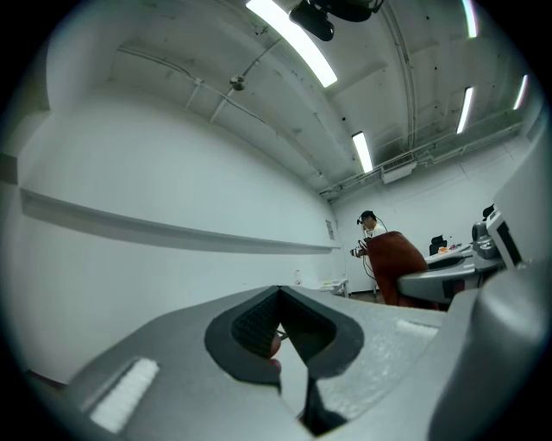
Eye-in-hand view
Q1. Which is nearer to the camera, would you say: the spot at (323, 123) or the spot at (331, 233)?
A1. It's the spot at (323, 123).

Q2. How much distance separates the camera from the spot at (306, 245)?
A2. 2.23 meters or so.

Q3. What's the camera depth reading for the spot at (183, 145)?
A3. It's 1.08 meters away.

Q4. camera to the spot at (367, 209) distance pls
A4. Looks like 3.31 meters.

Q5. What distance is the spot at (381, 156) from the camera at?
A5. Around 2.61 meters.

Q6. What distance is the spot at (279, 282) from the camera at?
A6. About 1.60 meters.

